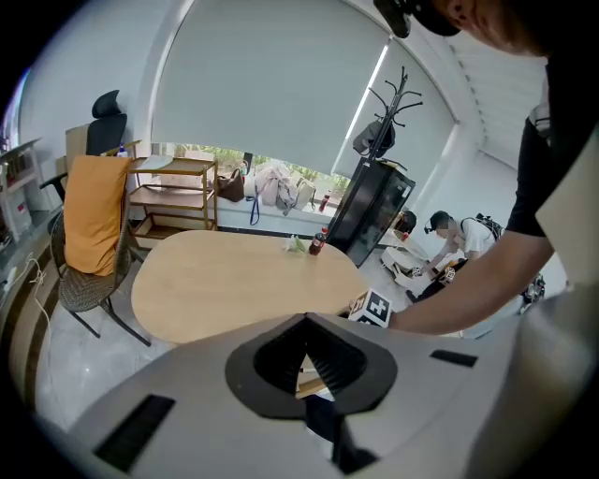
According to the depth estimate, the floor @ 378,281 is 154 centimeters from the camera.
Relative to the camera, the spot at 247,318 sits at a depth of 39 centimeters.
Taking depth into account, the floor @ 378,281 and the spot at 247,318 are 160 centimeters apart.
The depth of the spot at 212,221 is 109 centimeters.
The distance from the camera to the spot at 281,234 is 147 centimeters.
